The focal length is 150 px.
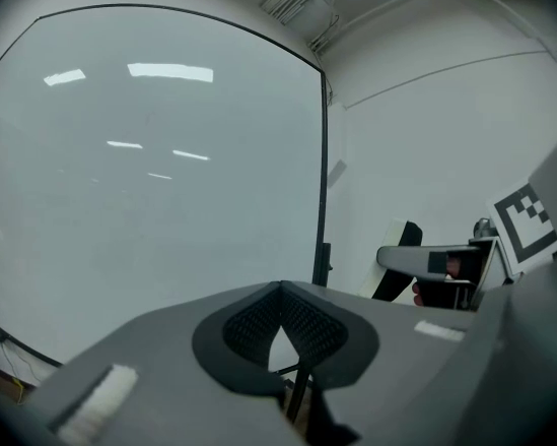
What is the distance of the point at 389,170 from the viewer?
2.324ft

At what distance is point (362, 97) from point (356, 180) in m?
0.676

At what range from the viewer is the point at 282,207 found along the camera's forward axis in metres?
0.293

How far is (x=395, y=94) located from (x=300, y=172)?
41.46 inches

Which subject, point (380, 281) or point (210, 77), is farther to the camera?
point (210, 77)

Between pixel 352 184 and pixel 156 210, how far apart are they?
967 mm

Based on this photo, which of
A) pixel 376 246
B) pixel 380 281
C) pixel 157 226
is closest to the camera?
pixel 380 281

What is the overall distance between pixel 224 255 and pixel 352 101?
1343 mm

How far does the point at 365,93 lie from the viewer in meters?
0.802

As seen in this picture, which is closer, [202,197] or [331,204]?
[202,197]

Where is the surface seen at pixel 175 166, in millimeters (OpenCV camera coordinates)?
(-160, -84, 200)

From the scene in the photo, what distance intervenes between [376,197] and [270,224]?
75.1 cm

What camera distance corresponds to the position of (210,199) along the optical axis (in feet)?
0.750

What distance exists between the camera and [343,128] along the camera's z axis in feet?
2.968

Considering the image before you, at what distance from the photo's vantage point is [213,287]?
23.0cm

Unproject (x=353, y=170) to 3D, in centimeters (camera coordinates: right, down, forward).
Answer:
(48.0, -33.2, 87.8)

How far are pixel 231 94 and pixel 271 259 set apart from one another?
0.332 m

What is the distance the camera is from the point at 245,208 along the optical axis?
0.257 m

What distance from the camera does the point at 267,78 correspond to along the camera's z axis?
275 mm

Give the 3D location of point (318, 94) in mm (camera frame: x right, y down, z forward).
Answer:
(116, -377, 355)

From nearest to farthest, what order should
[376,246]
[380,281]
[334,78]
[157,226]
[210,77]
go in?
1. [380,281]
2. [157,226]
3. [210,77]
4. [376,246]
5. [334,78]

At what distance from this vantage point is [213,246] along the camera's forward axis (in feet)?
0.759

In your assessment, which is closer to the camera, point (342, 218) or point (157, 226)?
point (157, 226)
